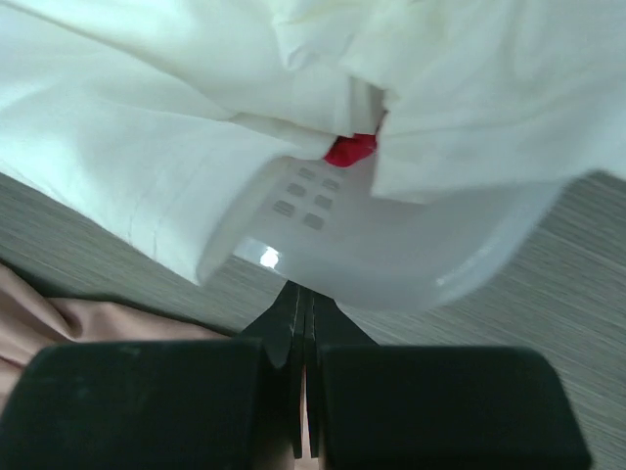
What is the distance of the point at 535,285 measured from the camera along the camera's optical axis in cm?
21.1

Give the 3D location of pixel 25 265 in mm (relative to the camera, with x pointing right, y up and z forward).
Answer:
(-201, -22, 264)

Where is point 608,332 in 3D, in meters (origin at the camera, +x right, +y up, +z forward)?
(0.166, -0.055, 0.214)

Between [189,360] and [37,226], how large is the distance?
278mm

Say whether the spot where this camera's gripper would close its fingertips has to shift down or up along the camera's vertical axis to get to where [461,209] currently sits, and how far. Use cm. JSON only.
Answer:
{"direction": "up", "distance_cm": 2.5}

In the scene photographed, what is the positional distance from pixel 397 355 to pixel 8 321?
0.311 m

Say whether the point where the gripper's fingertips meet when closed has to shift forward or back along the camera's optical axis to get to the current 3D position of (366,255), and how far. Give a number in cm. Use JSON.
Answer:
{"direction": "back", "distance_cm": 3.6}

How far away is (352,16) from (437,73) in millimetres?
24

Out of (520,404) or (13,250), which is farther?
(13,250)

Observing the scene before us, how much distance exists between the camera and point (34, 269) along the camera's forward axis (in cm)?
26.4

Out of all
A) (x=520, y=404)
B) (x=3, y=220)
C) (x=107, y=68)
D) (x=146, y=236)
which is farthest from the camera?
(x=3, y=220)

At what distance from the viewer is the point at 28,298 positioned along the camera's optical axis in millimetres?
257

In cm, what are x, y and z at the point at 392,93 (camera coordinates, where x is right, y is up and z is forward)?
(1.9, 3.5, 9.4)

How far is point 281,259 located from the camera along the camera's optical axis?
113 mm

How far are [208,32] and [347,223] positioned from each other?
6.2 cm

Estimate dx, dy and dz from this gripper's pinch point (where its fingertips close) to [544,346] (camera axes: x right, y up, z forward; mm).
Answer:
(138, -48, 74)

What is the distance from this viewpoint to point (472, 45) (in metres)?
0.085

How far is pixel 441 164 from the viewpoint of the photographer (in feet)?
0.310

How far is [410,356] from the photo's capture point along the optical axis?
34 millimetres

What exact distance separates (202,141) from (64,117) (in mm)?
28

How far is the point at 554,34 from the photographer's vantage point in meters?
0.082

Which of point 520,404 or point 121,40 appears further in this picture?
point 121,40

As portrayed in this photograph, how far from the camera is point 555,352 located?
0.735 feet

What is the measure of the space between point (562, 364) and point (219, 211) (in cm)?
24.2

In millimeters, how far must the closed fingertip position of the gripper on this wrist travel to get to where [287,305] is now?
44

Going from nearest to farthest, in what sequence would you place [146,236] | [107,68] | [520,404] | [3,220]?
[520,404]
[146,236]
[107,68]
[3,220]
